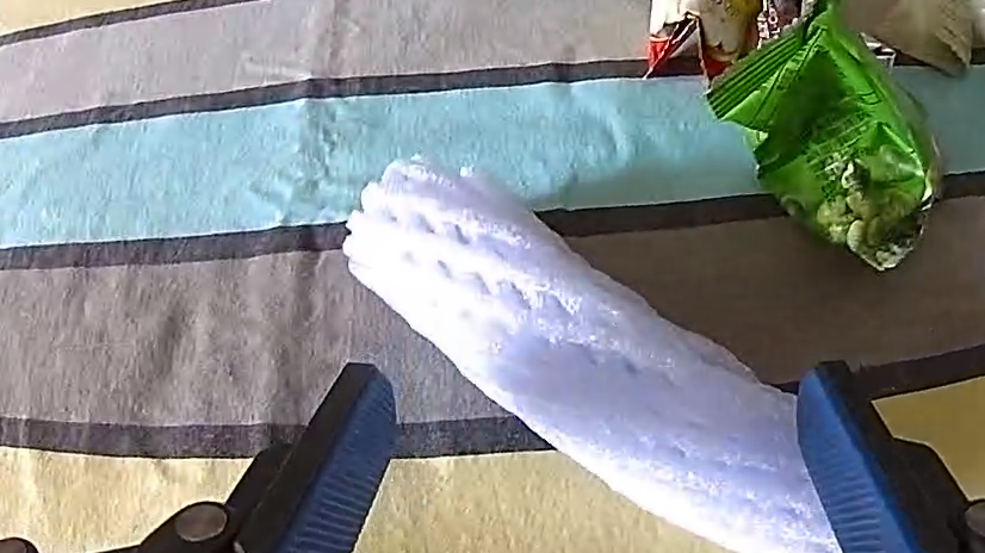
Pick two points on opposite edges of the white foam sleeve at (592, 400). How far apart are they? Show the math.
Physical size ~ 3.1 cm
Edges: (557, 449), (657, 312)
Size in the image = sqrt((657 - 557)**2 + (449 - 312)**2) = 170 px
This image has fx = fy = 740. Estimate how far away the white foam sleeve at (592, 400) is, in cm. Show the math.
Depth = focal length * physical size / size in the image = 740 * 3.1 / 170 = 13.5 cm
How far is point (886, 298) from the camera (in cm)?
16.7
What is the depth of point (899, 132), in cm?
16.4
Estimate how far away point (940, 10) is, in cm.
21.5
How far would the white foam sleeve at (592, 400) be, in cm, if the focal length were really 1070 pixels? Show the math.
Depth = focal length * physical size / size in the image = 1070 * 3.1 / 170 = 19.5 cm
